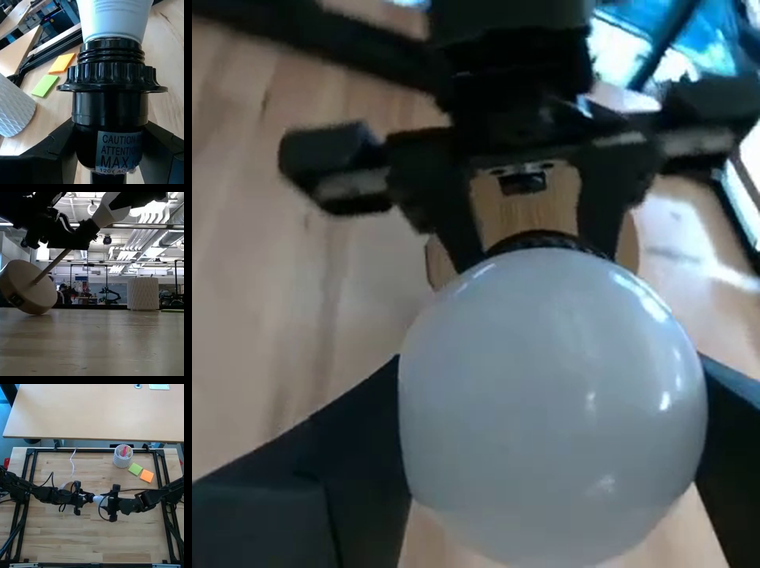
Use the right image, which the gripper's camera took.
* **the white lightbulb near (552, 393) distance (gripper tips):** 3 cm
